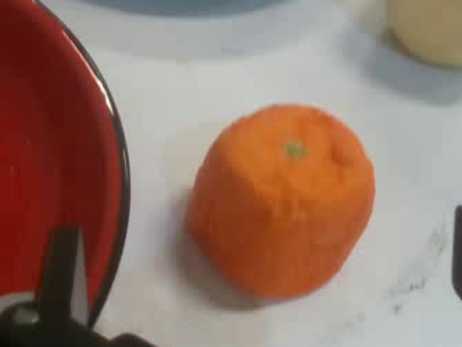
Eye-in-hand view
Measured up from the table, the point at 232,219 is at 0.030m.
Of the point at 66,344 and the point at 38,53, the point at 66,344 is higher.
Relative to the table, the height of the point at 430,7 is 0.036m.
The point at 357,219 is 0.034m above the table.
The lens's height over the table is 0.263m.
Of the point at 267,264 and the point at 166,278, the point at 166,278 is lower.
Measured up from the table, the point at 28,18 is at 0.037m.
